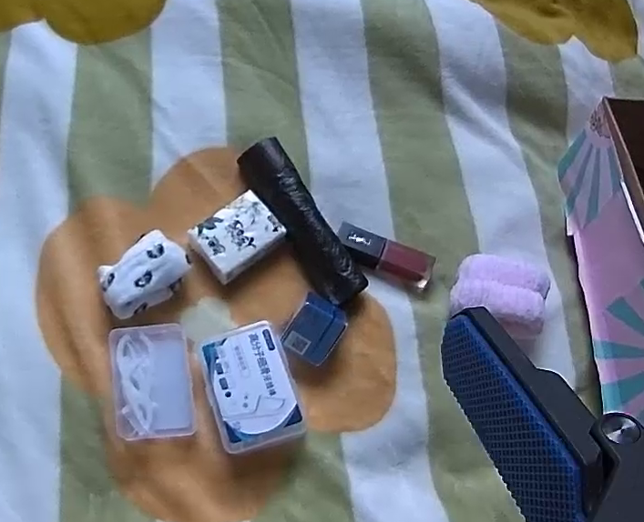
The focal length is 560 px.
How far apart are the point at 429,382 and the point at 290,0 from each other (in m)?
0.370

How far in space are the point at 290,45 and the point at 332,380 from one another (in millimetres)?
306

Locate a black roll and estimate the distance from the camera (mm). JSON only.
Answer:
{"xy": [301, 220], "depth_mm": 440}

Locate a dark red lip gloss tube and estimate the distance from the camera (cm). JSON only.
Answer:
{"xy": [385, 255], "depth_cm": 45.2}

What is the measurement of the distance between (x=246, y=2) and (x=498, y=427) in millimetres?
497

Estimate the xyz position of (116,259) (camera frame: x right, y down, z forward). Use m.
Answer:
(-0.157, 0.002, 0.412)

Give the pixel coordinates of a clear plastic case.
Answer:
[151, 383]

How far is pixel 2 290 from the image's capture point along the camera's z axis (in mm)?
378

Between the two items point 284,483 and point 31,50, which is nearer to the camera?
point 284,483

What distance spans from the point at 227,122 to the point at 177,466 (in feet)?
0.943

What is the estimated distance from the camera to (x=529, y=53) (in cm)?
52.3

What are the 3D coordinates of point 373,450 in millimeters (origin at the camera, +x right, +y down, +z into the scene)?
(42, 141, 399)

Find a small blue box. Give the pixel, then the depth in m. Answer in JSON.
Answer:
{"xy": [314, 333], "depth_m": 0.399}

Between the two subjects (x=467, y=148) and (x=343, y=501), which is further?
(x=467, y=148)

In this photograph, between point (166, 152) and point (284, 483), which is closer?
point (284, 483)

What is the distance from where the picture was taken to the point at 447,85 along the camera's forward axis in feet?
1.698

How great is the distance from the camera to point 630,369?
0.401m

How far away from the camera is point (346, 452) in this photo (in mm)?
394

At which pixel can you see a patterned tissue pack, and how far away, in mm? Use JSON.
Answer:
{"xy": [238, 237], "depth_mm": 426}

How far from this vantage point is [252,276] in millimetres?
441

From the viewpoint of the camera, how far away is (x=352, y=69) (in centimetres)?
50.8

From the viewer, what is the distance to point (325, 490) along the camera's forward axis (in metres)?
0.377

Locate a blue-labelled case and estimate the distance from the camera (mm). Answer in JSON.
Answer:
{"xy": [252, 397], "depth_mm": 372}
